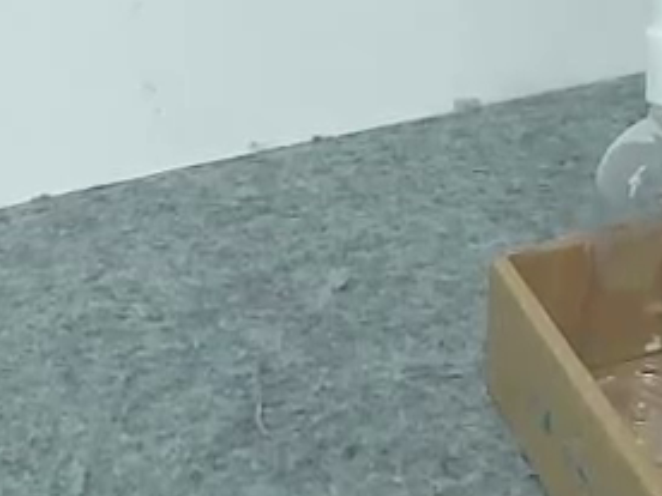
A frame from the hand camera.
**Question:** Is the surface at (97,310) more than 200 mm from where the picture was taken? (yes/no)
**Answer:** Yes.

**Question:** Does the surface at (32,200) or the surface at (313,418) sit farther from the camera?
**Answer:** The surface at (32,200).

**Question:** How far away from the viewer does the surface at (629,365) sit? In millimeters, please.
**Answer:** Roughly 325 mm.

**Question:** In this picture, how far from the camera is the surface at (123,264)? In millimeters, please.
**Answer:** Roughly 411 mm.

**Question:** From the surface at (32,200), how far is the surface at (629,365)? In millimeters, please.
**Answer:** Roughly 258 mm.

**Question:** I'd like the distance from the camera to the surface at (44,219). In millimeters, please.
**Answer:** Roughly 440 mm.

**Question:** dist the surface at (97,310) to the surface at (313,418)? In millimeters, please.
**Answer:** Roughly 101 mm.

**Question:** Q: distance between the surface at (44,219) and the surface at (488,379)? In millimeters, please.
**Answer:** Roughly 201 mm.

